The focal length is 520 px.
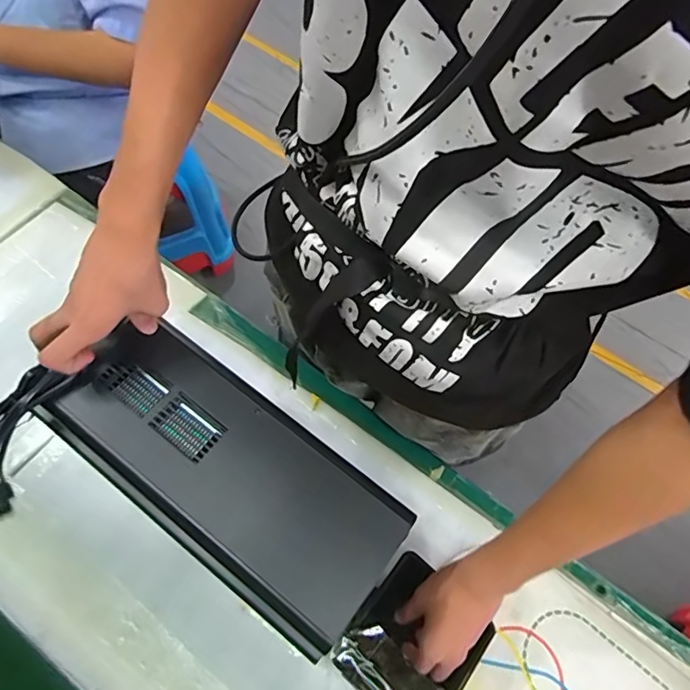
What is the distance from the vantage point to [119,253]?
399 millimetres

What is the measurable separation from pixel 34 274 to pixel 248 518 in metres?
0.530

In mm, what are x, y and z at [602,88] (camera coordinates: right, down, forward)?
(93, -93, 188)

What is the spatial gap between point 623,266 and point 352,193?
0.169 meters

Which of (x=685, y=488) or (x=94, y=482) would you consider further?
(x=94, y=482)

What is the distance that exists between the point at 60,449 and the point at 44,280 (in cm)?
25.5

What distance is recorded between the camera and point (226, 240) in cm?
153.1

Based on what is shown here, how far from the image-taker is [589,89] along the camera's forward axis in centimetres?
19.2

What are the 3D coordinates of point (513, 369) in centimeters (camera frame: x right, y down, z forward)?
(12.5, 1.8, 38.7)

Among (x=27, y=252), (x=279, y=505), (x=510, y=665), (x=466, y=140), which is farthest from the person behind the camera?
(x=27, y=252)

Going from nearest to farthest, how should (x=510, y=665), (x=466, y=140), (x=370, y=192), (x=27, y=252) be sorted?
(x=466, y=140) → (x=370, y=192) → (x=510, y=665) → (x=27, y=252)

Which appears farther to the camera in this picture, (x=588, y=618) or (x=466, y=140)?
(x=588, y=618)

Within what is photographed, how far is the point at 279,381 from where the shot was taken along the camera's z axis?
27.18 inches

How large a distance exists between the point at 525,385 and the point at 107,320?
1.126ft

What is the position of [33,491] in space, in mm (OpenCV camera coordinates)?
(-365, 172, 607)

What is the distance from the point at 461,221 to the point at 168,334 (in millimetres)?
317

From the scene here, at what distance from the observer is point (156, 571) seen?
585 millimetres

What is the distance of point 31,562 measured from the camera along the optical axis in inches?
22.72

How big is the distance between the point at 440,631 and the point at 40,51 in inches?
38.53

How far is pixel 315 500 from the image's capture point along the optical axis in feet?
1.466

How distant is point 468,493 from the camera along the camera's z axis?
666mm

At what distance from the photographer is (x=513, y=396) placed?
41.3 centimetres

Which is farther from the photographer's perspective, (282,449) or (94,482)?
(94,482)
